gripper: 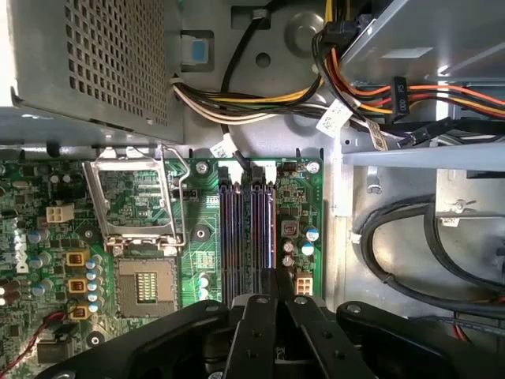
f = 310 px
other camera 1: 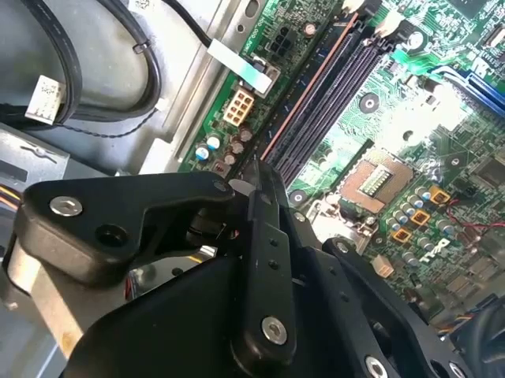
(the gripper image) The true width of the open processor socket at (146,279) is 0.041 meters.
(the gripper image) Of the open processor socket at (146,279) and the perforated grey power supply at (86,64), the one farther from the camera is the open processor socket.
